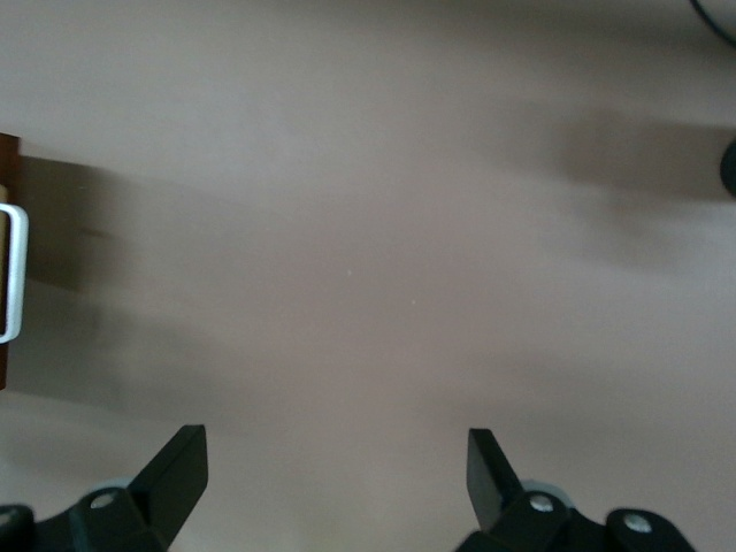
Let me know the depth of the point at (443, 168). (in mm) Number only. 603
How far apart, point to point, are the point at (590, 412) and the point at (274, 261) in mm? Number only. 500
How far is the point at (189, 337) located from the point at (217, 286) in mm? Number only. 90
